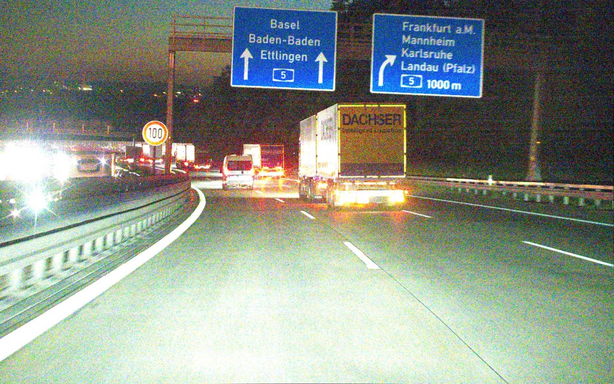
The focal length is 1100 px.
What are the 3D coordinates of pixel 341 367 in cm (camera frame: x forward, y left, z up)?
(861, -29, -140)

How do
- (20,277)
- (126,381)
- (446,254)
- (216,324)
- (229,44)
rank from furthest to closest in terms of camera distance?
(229,44) > (446,254) > (20,277) > (216,324) > (126,381)

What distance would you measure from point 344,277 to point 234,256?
13.8ft

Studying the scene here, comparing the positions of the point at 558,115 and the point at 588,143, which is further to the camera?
the point at 558,115

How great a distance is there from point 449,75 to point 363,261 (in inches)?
1518

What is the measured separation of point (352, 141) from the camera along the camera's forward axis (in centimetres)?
3871

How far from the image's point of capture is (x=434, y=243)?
22.8m

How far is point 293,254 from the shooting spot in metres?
19.8

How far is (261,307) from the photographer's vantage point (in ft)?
40.5

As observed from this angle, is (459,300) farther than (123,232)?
No

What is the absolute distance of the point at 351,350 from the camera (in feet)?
31.1

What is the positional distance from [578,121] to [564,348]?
2112 inches

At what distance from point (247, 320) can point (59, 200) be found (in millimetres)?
4862

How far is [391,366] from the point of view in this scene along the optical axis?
8558mm

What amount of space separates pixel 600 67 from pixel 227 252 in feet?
169

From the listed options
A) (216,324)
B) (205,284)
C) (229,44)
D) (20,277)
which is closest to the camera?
(216,324)

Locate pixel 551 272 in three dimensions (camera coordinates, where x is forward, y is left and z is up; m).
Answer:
(16.37, -3.68, -1.25)

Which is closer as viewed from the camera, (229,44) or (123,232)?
(123,232)

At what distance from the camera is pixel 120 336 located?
10183 mm

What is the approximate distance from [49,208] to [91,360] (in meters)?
5.25

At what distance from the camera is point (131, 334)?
10.3m

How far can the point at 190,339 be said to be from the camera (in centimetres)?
1009

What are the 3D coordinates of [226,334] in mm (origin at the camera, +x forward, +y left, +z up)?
(10364, 746, -1373)
